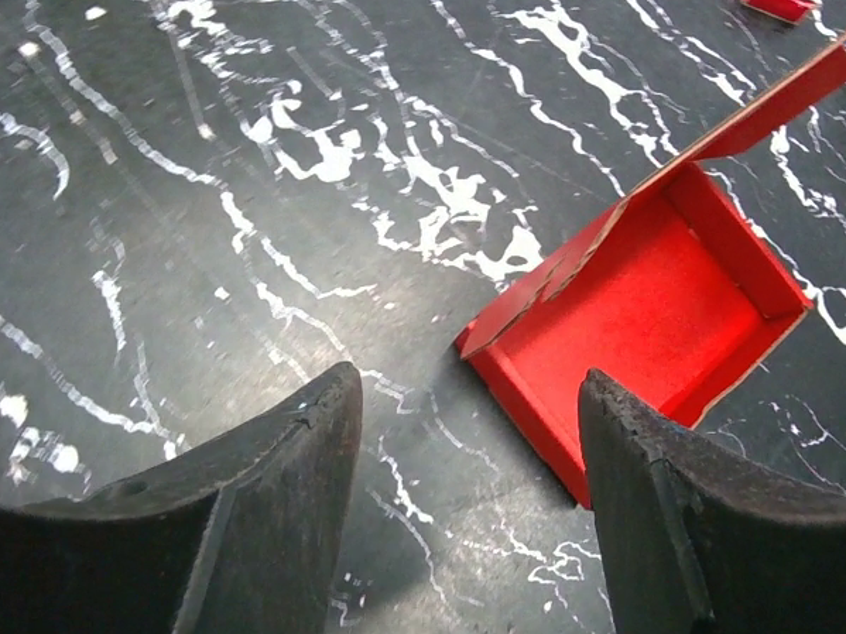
How far is the paper box @ [661, 301] laterally from where the fingertips are? (Unit: mm) Right: 81 millimetres.
How far forward, along the gripper's axis, is the paper box @ [661, 301] from the tips of the jaws? (Unit: mm) 87 millimetres.
